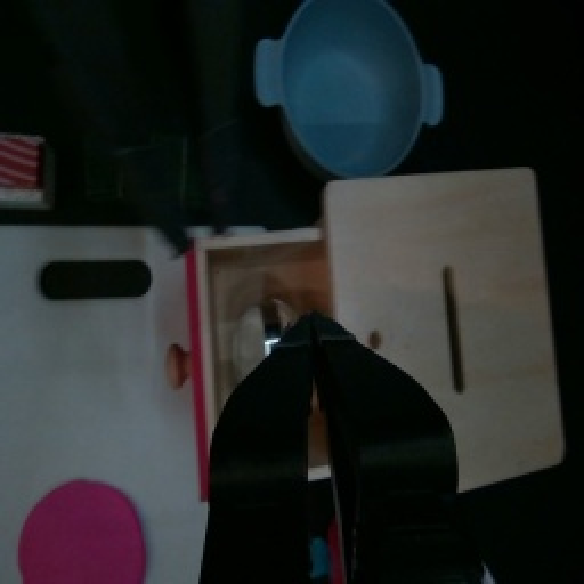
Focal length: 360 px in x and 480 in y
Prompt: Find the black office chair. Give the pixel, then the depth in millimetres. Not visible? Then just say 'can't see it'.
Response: can't see it

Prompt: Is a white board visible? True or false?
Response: true

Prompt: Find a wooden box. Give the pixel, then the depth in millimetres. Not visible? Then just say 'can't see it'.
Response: (445, 297), 228 mm

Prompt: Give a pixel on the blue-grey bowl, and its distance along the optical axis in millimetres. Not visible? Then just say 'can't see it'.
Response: (352, 92), 334 mm

